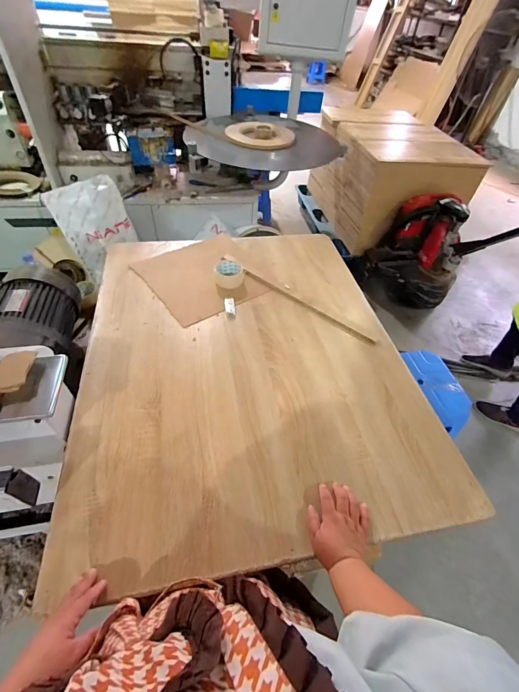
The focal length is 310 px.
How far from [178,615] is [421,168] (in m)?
2.312

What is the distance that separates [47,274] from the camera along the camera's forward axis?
0.926m

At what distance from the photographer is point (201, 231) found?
6.313 ft

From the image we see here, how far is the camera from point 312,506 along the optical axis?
57.0 cm

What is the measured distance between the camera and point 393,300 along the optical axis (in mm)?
2108

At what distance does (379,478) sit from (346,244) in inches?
75.55

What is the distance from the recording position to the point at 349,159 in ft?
6.930

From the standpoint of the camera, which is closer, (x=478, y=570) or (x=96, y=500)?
(x=96, y=500)

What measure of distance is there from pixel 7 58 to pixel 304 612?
7.150 ft

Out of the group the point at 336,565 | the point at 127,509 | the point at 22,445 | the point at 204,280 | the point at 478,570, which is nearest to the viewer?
the point at 336,565

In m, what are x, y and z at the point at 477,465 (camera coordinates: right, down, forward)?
(1.151, 0.632, 1.662)

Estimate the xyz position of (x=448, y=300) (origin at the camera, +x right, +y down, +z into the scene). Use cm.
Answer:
(147.1, -35.6, 244.9)

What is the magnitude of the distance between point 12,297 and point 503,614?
1.924m

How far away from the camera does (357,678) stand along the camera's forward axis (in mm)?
184

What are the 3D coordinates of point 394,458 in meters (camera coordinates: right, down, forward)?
(0.278, 0.231, 0.648)

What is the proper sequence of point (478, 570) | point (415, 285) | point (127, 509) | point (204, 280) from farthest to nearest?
1. point (415, 285)
2. point (478, 570)
3. point (204, 280)
4. point (127, 509)

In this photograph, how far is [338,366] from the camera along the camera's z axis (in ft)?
2.605

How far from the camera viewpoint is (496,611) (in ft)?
3.836

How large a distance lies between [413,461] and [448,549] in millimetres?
1101

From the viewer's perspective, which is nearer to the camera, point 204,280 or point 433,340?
point 204,280

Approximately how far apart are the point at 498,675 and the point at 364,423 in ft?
1.745

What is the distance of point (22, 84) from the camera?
143.1cm
